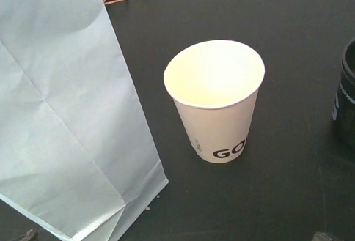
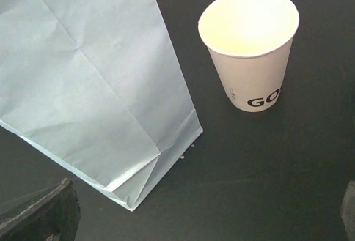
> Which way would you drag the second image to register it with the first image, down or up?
Down.
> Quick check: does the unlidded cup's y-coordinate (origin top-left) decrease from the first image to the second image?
Yes.
